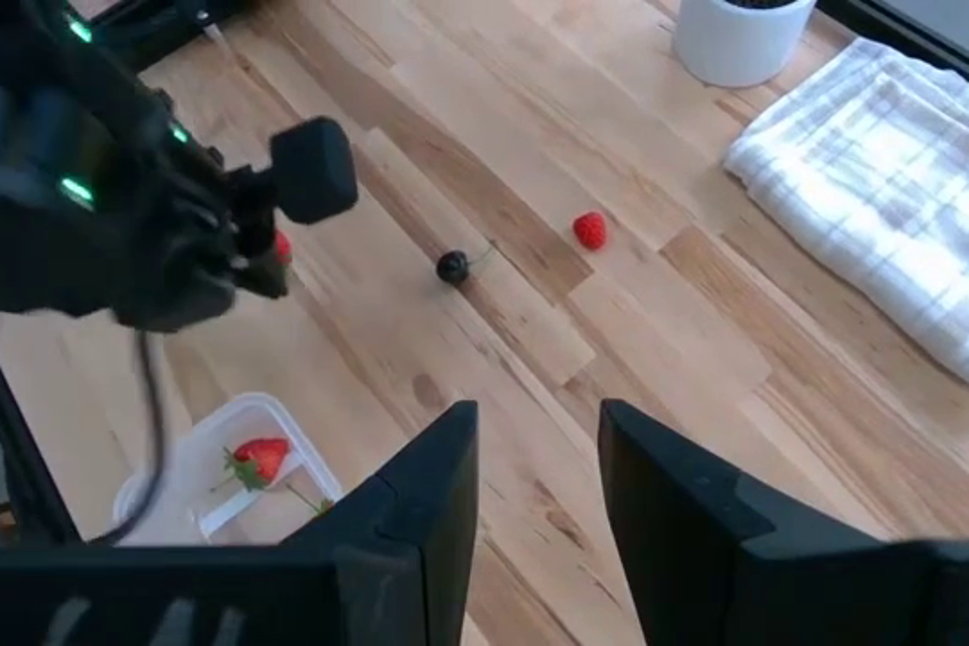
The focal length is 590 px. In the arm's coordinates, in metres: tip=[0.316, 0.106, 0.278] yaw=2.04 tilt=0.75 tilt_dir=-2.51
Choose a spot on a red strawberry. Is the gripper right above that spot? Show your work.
Red strawberry: at (253, 463)
Going straight down, the gripper lands at: (574, 520)
Gap right in the picture ≈ -0.207 m
Gap up in the picture ≈ 0.033 m
Picture right, in the arm's axes = (cos(yaw), sin(yaw)) = (cos(2.04), sin(2.04)) = (-0.452, 0.892)
Picture up, in the arm's axes = (-sin(yaw), cos(yaw)) = (-0.892, -0.452)
Move = gap right × picture right + gap up × picture up = -0.207 × (-0.452, 0.892) + 0.033 × (-0.892, -0.452) = (0.064, -0.200) m
Target = tip + move = (0.316, 0.106) + (0.064, -0.200) = (0.380, -0.094) m
Length of the move = √(0.064² + (-0.200)²) = 0.210 m
Lined up (within 0.02 m)? 0.210 ≥ 0.02, so no
